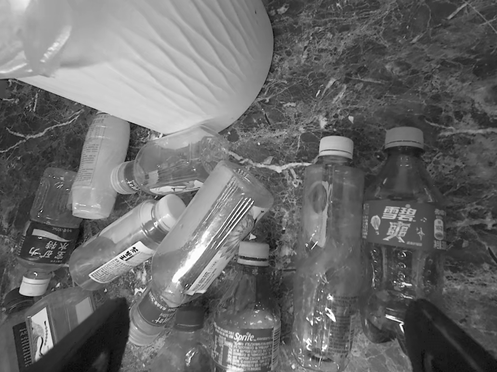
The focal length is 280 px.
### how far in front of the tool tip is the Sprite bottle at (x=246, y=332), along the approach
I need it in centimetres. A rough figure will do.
9 cm

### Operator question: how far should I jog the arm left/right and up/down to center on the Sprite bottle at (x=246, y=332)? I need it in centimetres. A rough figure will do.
left by 2 cm, down by 14 cm

